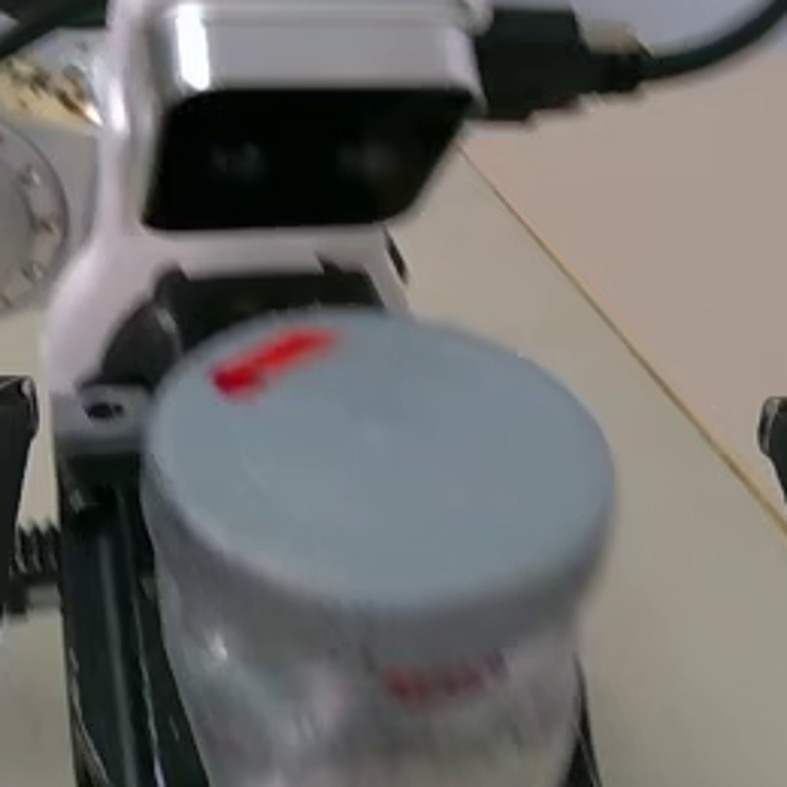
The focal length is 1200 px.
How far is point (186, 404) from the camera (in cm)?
12.6
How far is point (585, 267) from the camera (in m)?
0.568
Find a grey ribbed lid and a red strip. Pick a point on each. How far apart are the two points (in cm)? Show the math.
Grey ribbed lid: at (379, 488), depth ≈ 11.1 cm
Red strip: at (246, 376), depth ≈ 13.0 cm
Gap across the image ≈ 1.6 cm
Depth gap = 13.0 - 11.1 = 1.9 cm
Distance = √(gap across the image² + depth gap²) = √(1.6² + 1.9²) = 2.5 cm
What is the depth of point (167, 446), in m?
0.119
